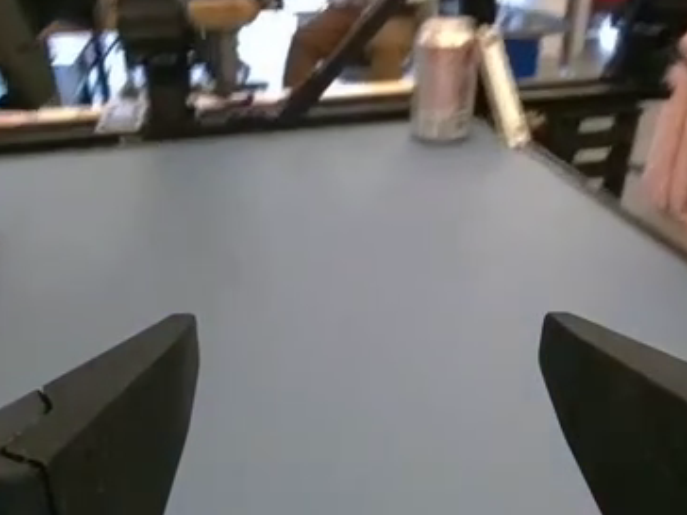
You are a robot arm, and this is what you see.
[request] Planning a pinch grasp: is the silver can at column 444, row 51 narrower than the 30 mm finger gap? Return JSON.
[reply] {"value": false}
[request] How long is the silver can at column 444, row 51 please, in millimetres? Return JSON.
[reply] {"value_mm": 128}
